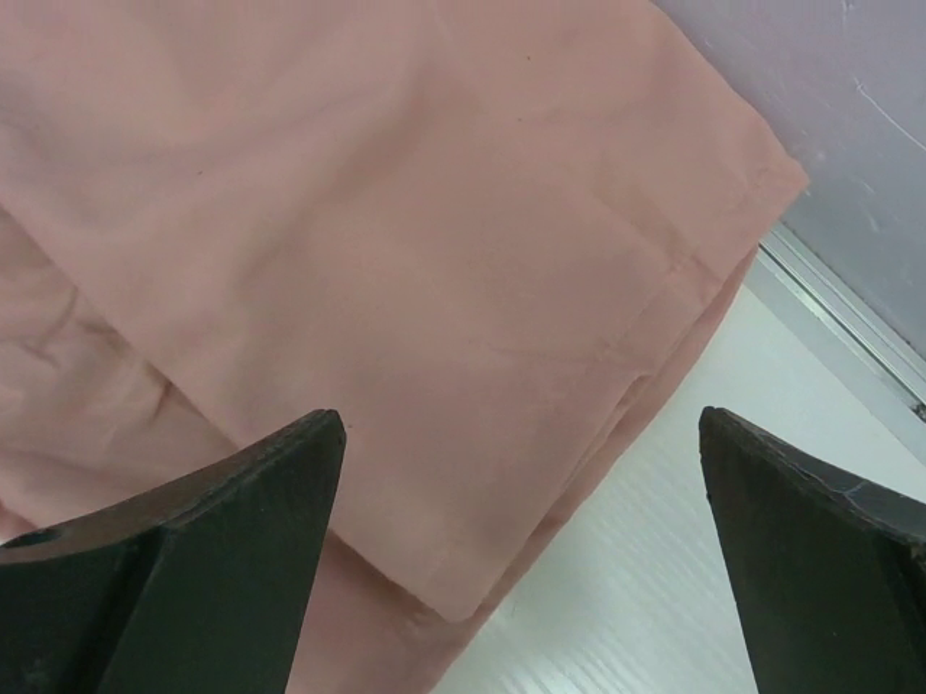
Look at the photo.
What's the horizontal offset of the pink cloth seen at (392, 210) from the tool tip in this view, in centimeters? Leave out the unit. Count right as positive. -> -5
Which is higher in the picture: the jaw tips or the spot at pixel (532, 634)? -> the jaw tips
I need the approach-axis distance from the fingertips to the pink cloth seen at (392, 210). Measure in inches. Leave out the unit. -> 4
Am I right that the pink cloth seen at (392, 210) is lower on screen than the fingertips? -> no
